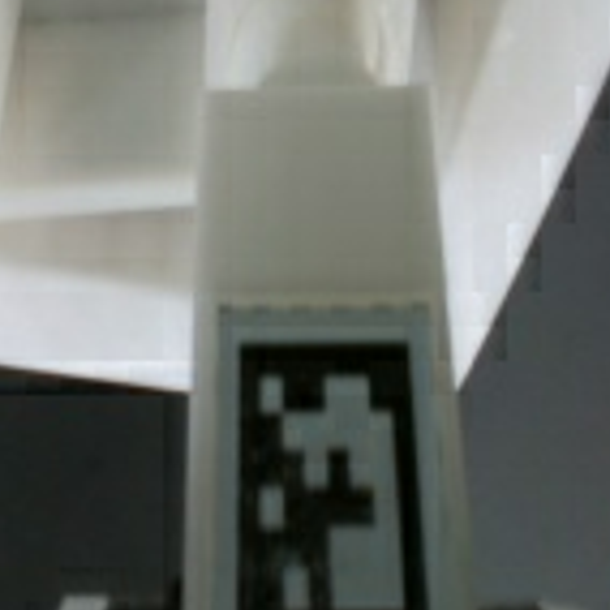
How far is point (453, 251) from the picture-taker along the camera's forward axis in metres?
0.135

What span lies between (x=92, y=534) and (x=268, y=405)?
0.624 feet

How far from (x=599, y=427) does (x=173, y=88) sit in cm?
16.0

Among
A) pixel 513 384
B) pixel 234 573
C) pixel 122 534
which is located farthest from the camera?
pixel 122 534

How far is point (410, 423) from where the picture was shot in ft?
0.242

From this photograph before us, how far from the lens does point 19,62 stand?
0.435 feet

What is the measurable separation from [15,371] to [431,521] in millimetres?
157

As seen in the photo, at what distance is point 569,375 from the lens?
211 mm

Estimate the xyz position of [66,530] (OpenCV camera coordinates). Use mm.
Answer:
(-86, 46, 241)

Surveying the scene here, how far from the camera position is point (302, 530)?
71mm

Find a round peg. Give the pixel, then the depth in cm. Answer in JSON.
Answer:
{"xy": [324, 6], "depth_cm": 10.4}

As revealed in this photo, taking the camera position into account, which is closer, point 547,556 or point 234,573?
point 234,573

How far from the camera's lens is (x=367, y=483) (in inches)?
2.84

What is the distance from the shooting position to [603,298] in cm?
19.4

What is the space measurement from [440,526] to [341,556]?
11 millimetres

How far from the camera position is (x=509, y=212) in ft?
0.425

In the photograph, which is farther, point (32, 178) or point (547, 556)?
point (547, 556)

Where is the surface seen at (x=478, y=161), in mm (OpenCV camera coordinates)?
(31, -14, 123)
